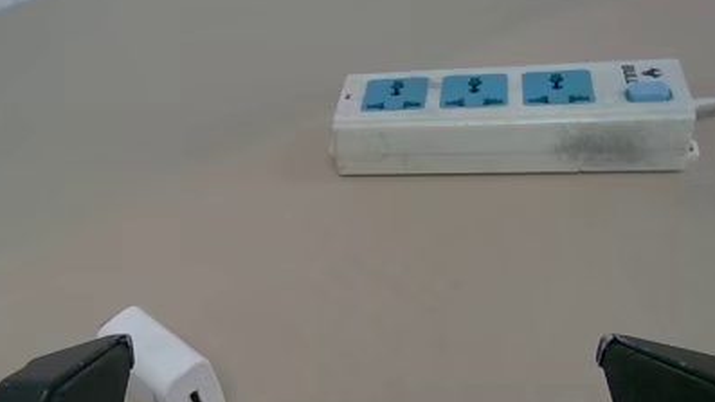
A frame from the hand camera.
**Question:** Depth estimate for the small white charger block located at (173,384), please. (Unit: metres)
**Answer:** 0.27 metres.

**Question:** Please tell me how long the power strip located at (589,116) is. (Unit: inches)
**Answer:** 7 inches.

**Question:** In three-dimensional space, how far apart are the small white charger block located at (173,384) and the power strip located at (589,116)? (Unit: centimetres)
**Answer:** 23 centimetres.

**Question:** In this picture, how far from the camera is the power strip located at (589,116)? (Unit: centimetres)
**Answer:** 34 centimetres.

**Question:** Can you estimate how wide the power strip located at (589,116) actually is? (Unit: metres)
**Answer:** 0.06 metres.

